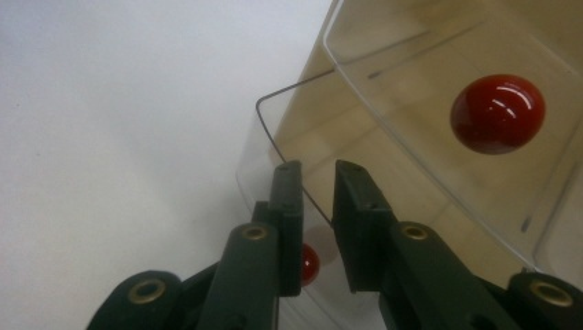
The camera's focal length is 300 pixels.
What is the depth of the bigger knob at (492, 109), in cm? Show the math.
True span: about 1.7 cm
Endpoints: (468, 85), (526, 142)
Span in pixels = sqrt((526 - 468)^2 + (142 - 85)^2) = 81 px
Distance = focal length * true span / span in pixels = 300 * 1.7 / 81 = 6.3 cm
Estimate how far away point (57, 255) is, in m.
0.144
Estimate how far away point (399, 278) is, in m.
0.062
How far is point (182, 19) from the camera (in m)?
0.255
